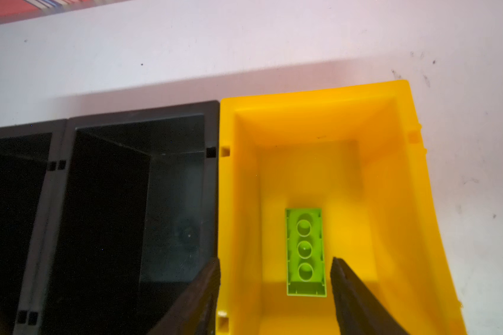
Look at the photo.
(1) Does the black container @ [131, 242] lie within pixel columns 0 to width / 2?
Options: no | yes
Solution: yes
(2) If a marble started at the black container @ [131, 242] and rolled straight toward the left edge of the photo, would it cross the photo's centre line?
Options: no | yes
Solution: no
